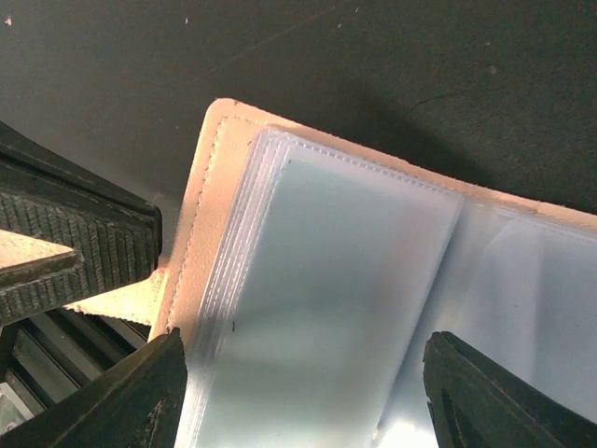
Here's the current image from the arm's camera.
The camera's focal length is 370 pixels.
Guess how far the surface at (114,26) is from the lens. Round it. -> 19 cm.
What is the depth value of the surface at (140,274)? Round it. -> 9 cm.
Estimate the distance between the camera and the surface at (461,343). Round it. -> 8 cm.
How much distance separates the camera from the surface at (169,46)? Round it. -> 17 cm.
Find the distance between the surface at (461,343) and the surface at (140,274). Round it. -> 8 cm.
Depth reading at the surface at (479,379)? Round it. -> 7 cm.
Distance of the surface at (288,148) from the lens? Round it. -> 9 cm.
distance from camera to the surface at (269,249)? Round it. -> 9 cm.
